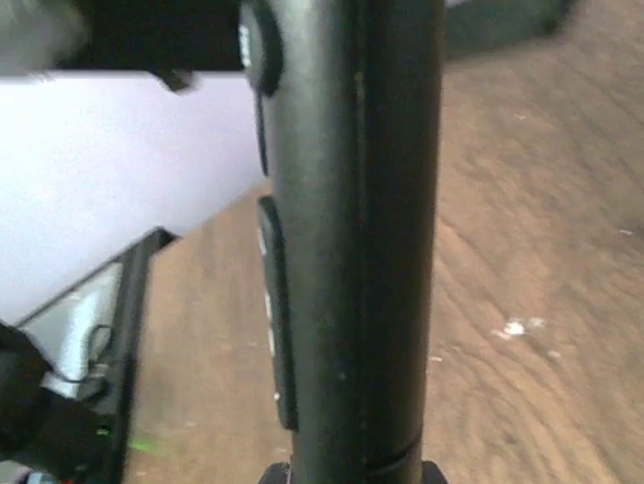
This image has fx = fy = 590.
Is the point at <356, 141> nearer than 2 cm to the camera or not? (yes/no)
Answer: no
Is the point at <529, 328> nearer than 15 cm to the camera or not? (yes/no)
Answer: no
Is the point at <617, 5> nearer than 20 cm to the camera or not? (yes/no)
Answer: no
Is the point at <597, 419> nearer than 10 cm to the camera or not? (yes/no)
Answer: no
